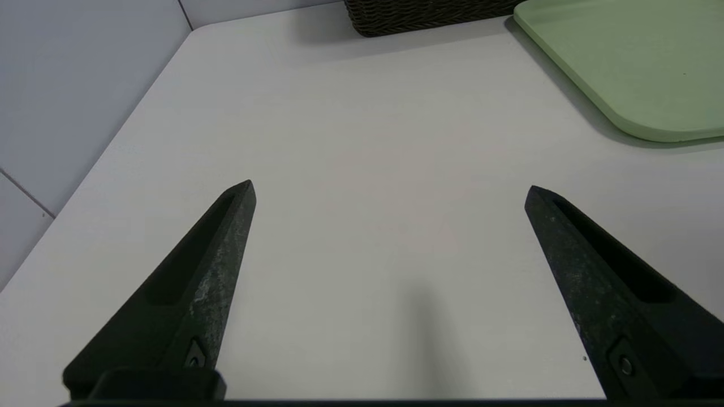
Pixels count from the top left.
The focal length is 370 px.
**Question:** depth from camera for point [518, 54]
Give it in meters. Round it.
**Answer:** Roughly 0.36 meters from the viewpoint.

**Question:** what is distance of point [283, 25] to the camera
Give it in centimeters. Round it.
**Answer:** Roughly 52 centimeters from the viewpoint.

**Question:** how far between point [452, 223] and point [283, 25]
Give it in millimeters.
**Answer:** Close to 436 millimeters.

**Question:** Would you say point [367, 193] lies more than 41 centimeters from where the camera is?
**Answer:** no

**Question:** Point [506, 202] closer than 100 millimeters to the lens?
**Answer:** no

